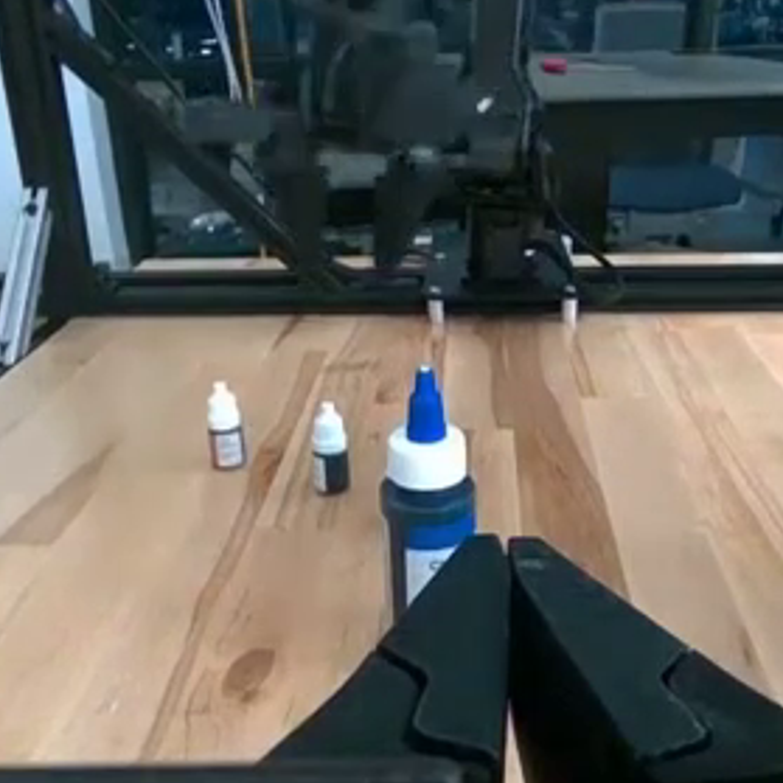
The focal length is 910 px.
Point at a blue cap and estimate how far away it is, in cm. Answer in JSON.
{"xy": [425, 427], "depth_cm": 31.3}
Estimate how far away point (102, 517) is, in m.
0.466
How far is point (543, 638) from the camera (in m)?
0.080
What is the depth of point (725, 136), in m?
1.050
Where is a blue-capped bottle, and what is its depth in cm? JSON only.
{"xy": [425, 492], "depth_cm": 31.3}
